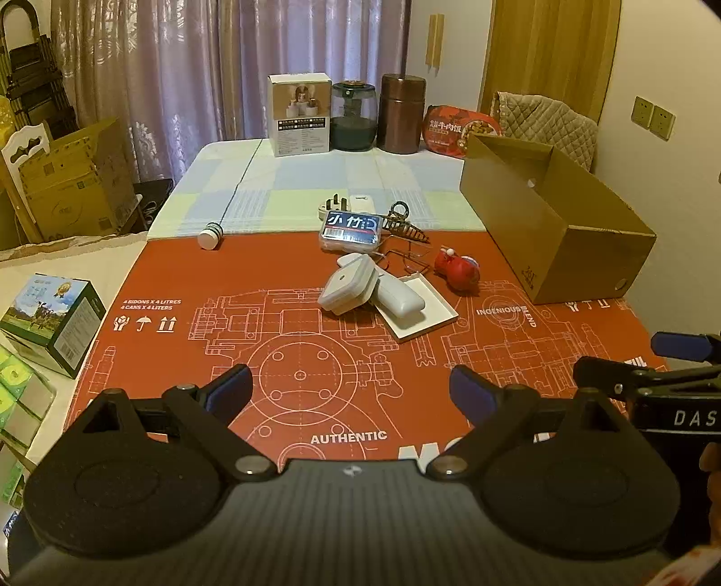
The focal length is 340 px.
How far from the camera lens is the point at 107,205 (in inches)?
37.51

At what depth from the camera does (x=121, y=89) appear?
1.191 m

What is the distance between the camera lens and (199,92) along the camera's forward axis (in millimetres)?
1331

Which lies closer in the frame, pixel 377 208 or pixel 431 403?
pixel 431 403

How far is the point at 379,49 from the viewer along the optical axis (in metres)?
1.341

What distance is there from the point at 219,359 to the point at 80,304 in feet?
1.792

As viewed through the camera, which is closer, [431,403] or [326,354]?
[431,403]

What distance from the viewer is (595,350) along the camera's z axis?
1.188 feet

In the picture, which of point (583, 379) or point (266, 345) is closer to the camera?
point (583, 379)

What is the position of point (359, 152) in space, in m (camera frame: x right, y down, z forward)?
(0.016, -0.327, 0.770)

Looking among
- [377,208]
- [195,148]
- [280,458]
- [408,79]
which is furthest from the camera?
[195,148]

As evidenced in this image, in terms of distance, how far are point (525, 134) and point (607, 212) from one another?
47.1 centimetres

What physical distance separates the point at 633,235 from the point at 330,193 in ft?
1.701

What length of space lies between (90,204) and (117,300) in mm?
877

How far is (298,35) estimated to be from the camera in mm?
1227

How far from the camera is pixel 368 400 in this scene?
0.316m

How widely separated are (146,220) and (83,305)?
2.788 feet

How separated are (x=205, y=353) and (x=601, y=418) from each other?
0.359 meters

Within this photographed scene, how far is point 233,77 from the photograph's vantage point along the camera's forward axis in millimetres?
1265

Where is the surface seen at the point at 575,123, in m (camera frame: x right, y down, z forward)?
(0.689, -0.509, 0.789)

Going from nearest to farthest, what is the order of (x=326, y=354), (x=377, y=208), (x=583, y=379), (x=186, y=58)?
1. (x=583, y=379)
2. (x=326, y=354)
3. (x=377, y=208)
4. (x=186, y=58)

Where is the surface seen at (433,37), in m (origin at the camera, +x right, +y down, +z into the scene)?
(0.295, -0.919, 0.965)

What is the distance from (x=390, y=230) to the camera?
20.73 inches
